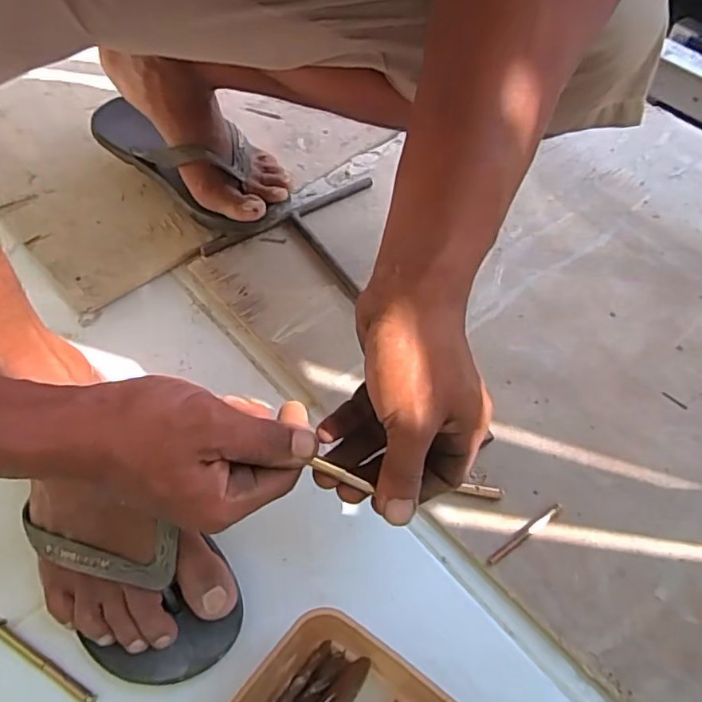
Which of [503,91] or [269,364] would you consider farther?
[269,364]

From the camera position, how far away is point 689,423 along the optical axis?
0.455 m

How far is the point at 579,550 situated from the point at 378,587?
5.86 inches

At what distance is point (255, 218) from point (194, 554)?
319 millimetres

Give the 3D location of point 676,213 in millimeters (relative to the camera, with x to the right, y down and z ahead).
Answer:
(346, -145, 607)

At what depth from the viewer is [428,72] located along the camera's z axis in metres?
0.292

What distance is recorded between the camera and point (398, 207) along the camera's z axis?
1.009 ft

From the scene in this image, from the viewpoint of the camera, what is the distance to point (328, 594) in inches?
14.92

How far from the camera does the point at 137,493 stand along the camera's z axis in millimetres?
250

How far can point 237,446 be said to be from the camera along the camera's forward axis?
0.272 metres

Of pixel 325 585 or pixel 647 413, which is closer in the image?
pixel 325 585

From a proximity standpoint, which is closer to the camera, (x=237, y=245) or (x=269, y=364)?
(x=269, y=364)

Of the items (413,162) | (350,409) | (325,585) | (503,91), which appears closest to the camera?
(503,91)

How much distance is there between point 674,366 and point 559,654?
268 mm

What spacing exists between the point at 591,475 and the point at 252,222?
375 millimetres

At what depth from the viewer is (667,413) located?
0.463 meters

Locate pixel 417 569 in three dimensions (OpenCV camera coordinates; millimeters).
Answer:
(48, 159, 397)

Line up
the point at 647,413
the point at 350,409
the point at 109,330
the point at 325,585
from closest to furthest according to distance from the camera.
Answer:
the point at 350,409 → the point at 325,585 → the point at 647,413 → the point at 109,330

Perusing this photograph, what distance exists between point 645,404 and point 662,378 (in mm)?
32

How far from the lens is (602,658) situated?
0.356 meters

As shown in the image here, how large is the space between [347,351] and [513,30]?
0.280 m

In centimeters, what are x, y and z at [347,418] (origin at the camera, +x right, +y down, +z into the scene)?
(-0.2, 4.1, 33.4)

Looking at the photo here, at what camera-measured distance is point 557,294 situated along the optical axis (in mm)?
533
